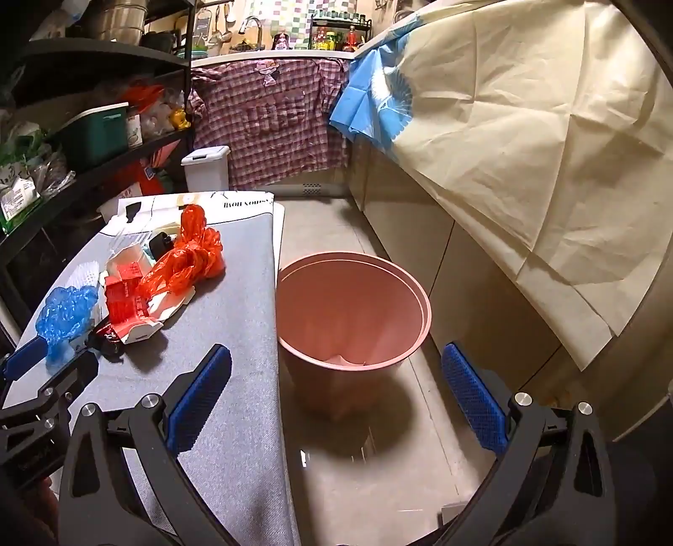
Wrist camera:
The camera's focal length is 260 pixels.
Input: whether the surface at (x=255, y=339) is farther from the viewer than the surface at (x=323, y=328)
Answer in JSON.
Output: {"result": false}
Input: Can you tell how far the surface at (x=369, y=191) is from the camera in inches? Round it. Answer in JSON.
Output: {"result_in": 37}
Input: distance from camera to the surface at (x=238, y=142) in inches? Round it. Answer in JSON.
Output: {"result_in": 43}
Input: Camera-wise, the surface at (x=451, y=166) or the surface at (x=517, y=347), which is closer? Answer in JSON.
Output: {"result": "surface at (x=517, y=347)"}
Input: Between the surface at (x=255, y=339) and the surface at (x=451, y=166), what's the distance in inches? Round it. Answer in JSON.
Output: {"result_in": 14}
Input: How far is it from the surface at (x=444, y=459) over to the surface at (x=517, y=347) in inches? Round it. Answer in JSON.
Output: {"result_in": 11}
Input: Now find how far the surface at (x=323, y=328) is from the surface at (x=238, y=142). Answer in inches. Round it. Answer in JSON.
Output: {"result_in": 42}
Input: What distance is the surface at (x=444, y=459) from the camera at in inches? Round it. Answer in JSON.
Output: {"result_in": 15}
